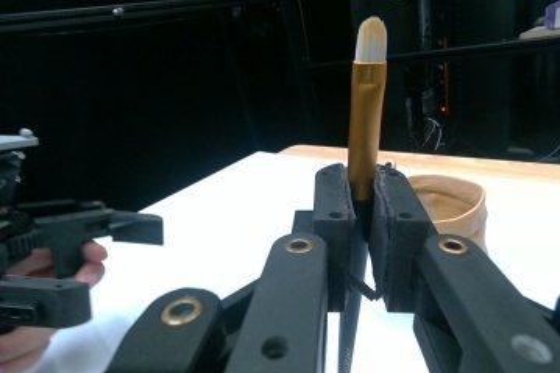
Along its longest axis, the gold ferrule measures 4.0cm.
